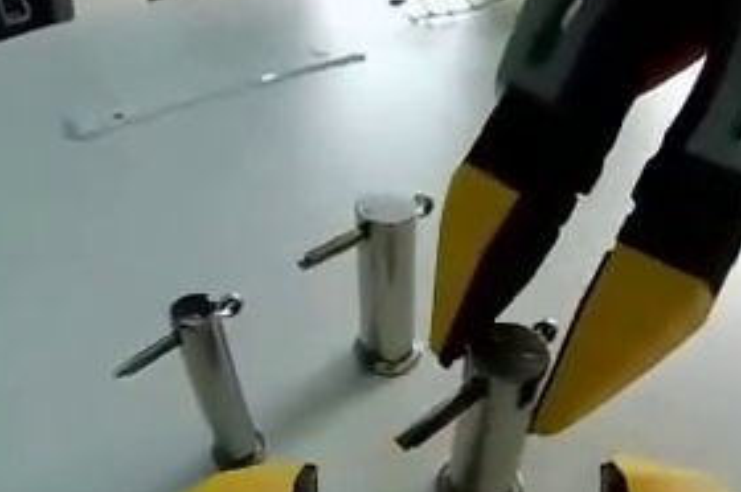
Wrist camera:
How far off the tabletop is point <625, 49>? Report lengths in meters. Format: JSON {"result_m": 0.13}
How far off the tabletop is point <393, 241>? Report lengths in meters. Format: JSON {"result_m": 0.06}
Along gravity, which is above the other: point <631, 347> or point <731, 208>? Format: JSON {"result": "point <731, 208>"}
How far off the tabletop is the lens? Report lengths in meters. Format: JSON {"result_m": 0.15}
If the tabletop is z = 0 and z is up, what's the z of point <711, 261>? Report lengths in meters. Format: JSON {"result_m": 0.10}
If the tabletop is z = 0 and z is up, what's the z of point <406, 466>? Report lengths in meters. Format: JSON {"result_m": 0.00}
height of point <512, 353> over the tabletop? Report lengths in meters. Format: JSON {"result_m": 0.06}
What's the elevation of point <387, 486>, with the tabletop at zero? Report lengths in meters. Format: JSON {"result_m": 0.00}
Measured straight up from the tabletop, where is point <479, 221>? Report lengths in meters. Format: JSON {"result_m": 0.09}
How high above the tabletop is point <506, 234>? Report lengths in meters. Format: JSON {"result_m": 0.08}
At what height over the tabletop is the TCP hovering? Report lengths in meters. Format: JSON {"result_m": 0.04}
